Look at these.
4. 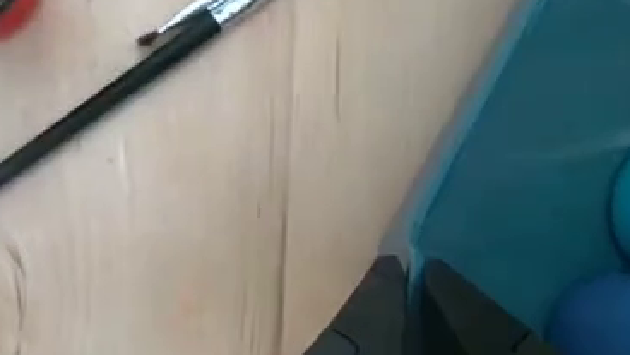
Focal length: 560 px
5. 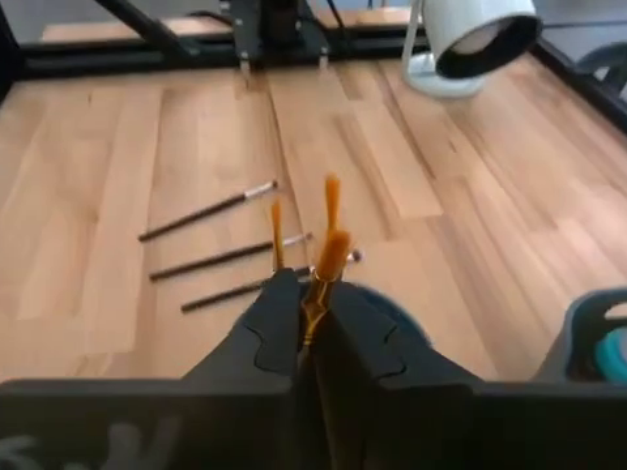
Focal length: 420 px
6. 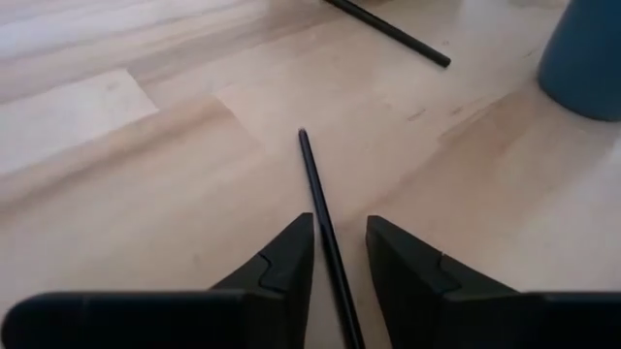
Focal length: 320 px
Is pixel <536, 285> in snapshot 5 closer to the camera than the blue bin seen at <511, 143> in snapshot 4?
No
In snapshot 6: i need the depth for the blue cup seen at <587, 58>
Approx. 14.4 centimetres
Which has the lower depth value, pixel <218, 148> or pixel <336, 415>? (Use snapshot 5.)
Pixel <336, 415>
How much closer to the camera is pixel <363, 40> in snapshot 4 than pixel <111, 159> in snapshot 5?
24.2 centimetres
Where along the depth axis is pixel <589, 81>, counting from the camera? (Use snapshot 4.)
Approx. 18.2 centimetres
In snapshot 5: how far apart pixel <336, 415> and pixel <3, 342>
Approx. 31.0 centimetres
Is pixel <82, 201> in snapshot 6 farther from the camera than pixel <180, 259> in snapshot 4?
No
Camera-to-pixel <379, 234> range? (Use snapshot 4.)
Approx. 18.3 centimetres
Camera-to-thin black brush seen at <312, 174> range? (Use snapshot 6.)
Approx. 11.7 centimetres
